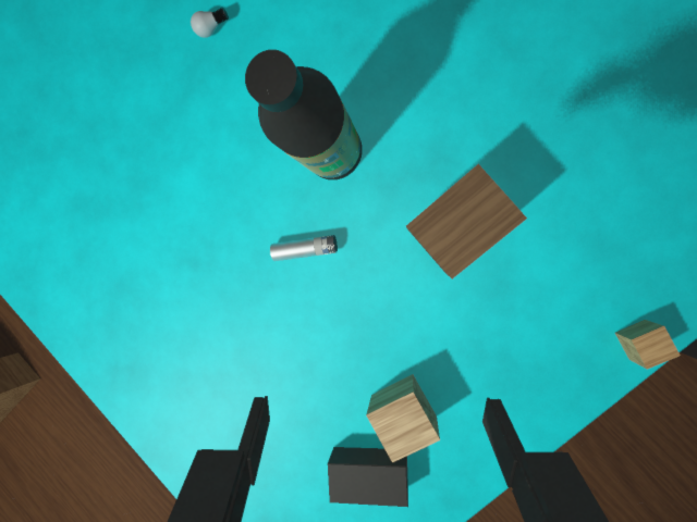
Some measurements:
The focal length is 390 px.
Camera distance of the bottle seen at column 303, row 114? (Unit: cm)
24.3 cm
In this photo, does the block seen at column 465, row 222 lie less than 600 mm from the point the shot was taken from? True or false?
true
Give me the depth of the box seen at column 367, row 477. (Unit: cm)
37.1 cm
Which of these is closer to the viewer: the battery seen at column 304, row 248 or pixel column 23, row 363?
the battery seen at column 304, row 248
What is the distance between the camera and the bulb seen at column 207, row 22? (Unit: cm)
38.8 cm
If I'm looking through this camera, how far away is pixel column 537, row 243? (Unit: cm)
36.7 cm
